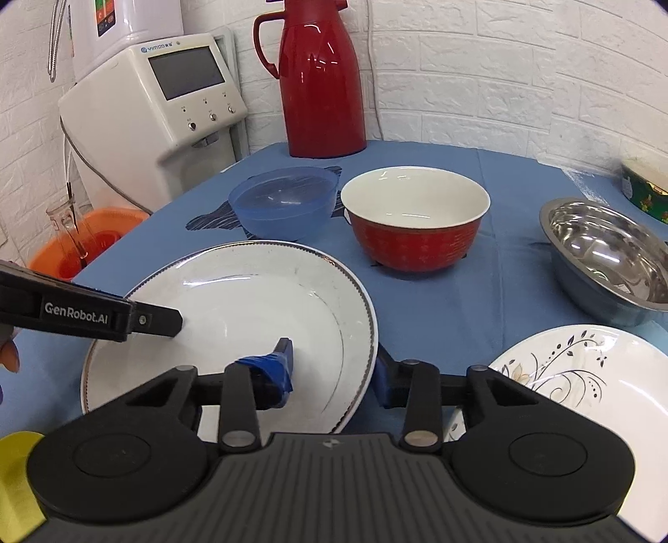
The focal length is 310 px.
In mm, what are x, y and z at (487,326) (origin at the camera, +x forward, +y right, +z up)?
(177, 97, -34)

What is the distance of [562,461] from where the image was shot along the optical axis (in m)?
0.040

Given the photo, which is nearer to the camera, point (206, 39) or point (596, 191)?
point (596, 191)

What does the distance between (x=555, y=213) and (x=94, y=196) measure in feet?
2.972

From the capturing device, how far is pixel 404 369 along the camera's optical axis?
0.099m

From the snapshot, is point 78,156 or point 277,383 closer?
point 277,383

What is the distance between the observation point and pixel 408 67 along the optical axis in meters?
0.438

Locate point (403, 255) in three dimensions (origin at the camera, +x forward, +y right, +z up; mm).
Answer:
(195, 44, 11)

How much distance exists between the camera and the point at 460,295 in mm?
202

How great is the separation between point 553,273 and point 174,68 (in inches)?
24.55

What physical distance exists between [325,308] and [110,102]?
0.583 meters

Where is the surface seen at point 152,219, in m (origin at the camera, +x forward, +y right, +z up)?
(0.361, -0.242, 0.071)

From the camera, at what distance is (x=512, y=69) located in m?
0.366

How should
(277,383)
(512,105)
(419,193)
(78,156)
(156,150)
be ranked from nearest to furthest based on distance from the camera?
(277,383) → (419,193) → (512,105) → (156,150) → (78,156)

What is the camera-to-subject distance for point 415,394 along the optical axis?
0.248ft

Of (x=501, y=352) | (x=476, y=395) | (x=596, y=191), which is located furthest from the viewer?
(x=596, y=191)

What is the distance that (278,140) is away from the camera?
2.033 ft

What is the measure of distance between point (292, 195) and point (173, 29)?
499 millimetres

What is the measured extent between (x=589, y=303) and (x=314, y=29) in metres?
0.490

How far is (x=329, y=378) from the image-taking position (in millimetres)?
140

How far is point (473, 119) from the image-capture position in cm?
45.0

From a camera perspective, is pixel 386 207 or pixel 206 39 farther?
pixel 206 39

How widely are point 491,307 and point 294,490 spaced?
0.185 m
